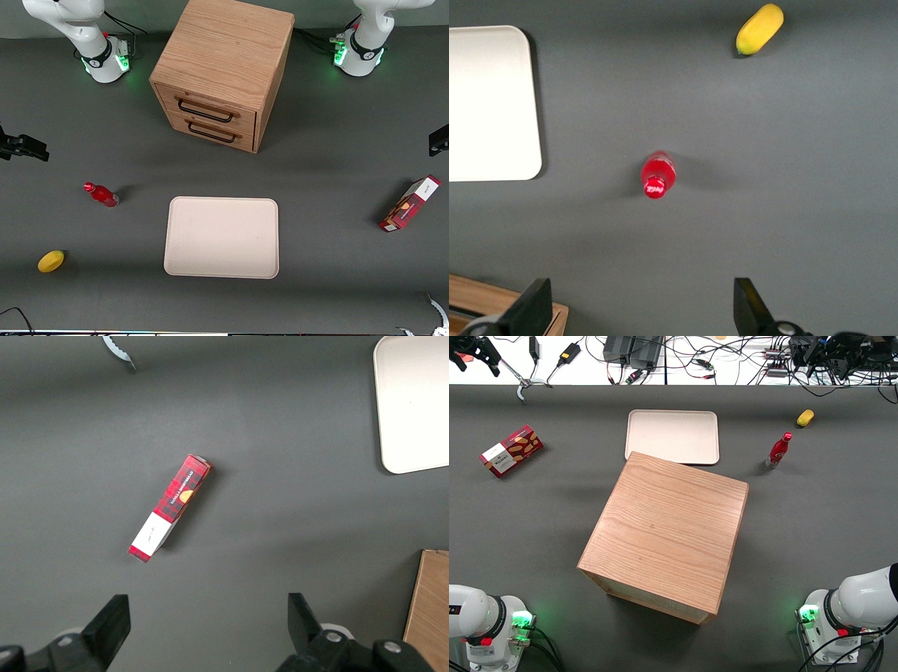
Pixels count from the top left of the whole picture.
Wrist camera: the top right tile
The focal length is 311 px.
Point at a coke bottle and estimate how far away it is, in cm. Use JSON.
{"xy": [658, 174], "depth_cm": 40.0}
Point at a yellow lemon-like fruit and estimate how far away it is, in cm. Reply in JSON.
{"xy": [760, 28], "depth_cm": 46.9}
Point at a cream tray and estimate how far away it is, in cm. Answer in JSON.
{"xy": [464, 102], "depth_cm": 54.9}
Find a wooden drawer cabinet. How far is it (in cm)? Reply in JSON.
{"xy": [471, 309], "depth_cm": 54.6}
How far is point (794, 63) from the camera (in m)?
0.521
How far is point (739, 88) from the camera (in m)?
0.532
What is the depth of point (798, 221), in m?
0.577
